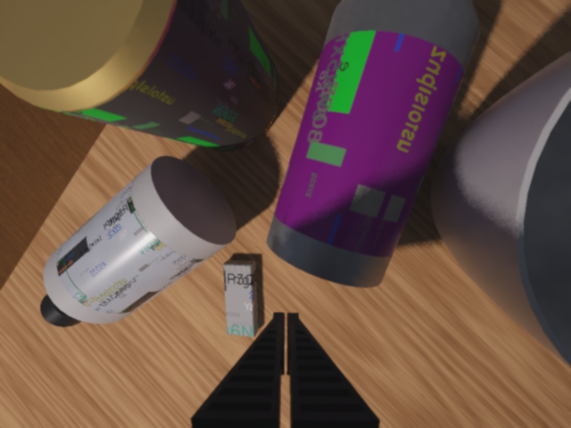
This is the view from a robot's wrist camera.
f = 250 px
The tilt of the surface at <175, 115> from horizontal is 90 degrees.
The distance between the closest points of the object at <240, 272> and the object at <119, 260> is 1.4 cm.
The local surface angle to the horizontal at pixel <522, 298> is 90 degrees.
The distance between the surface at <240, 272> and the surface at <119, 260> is 7.1 cm.
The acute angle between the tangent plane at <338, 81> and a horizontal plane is 33 degrees.
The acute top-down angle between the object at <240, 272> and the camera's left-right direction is 88 degrees.
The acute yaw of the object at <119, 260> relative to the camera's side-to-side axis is 36 degrees.
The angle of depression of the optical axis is 76 degrees.
